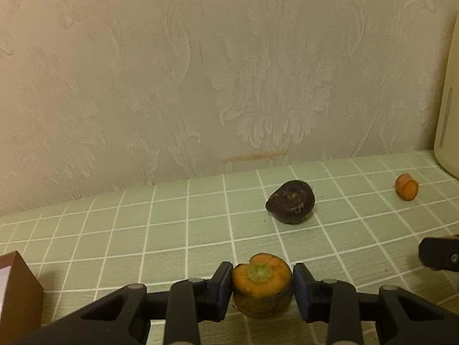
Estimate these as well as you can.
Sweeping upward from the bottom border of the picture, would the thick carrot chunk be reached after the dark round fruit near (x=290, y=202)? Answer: No.
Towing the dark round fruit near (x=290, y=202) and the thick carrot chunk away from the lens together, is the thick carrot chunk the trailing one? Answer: Yes.
